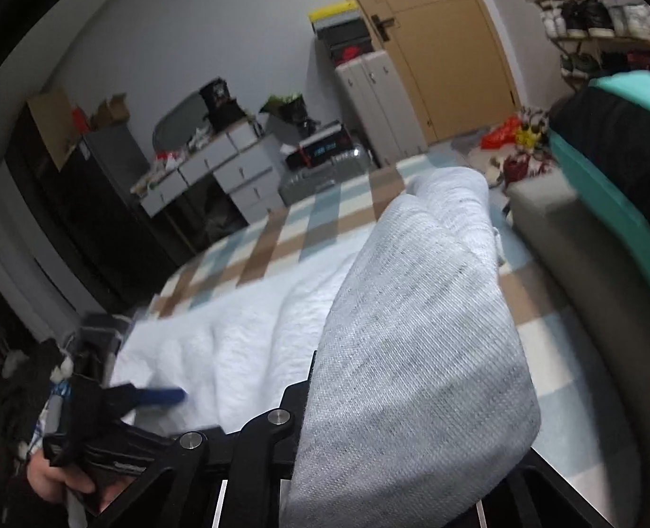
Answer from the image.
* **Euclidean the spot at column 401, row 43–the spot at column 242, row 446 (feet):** 7
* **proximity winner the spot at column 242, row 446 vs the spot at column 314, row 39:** spot at column 242, row 446
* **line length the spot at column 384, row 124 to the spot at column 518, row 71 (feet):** 4
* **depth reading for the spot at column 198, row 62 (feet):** 5
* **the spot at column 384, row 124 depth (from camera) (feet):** 4
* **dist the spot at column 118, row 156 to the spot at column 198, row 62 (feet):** 3
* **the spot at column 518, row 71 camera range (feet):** 4
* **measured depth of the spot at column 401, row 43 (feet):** 5
